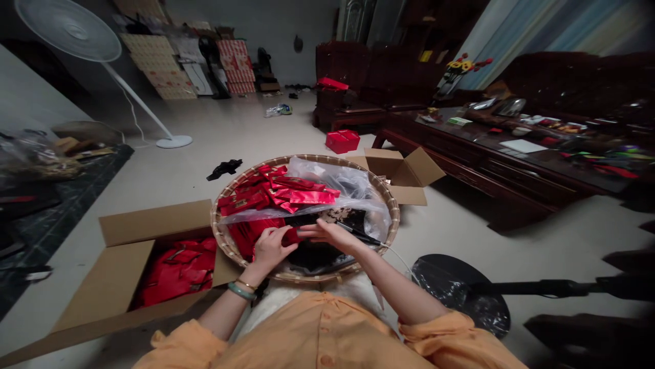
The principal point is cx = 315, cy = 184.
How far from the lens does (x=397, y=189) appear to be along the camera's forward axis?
0.94 meters

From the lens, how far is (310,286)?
0.49m

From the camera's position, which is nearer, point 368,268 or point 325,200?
point 368,268

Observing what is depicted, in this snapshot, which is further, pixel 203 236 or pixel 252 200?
pixel 203 236

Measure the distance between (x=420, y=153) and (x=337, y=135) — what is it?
0.90 m

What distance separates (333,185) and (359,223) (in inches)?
8.10

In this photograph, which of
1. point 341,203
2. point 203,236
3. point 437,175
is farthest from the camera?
point 437,175

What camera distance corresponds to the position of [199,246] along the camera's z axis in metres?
0.70

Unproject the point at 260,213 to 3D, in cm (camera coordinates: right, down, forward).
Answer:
(-18.6, 12.9, 53.6)

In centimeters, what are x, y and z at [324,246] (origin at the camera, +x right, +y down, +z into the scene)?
(2.5, 25.4, 49.0)

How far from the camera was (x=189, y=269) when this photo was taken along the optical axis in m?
0.64

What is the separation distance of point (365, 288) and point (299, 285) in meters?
0.20

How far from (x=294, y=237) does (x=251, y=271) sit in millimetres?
130

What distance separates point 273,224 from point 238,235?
0.11 metres

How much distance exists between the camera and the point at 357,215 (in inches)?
24.18

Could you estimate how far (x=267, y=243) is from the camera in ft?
1.28

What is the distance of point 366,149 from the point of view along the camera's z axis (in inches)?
48.81

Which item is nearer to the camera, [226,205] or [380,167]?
[226,205]

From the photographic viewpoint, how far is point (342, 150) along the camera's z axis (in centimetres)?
173.0

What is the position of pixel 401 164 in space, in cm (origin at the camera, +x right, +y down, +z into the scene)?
(64.3, -19.1, 119.6)

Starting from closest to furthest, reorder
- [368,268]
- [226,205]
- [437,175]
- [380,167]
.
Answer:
[368,268] < [226,205] < [437,175] < [380,167]

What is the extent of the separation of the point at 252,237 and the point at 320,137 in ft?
6.09

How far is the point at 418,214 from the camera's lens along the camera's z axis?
118.5 cm
